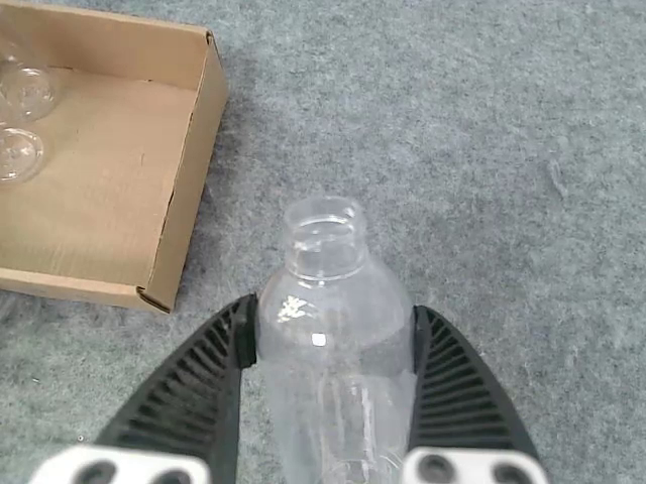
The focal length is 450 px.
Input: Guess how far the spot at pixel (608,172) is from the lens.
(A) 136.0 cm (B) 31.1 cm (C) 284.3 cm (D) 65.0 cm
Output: B
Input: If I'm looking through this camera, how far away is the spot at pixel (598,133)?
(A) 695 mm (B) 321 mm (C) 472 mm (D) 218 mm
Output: B
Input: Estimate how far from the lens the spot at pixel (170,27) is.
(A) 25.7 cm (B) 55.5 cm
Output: A
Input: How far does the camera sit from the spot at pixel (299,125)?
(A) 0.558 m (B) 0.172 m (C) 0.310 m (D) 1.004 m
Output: C
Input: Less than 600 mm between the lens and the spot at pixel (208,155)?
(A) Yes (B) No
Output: A
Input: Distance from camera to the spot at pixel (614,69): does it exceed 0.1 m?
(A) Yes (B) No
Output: A
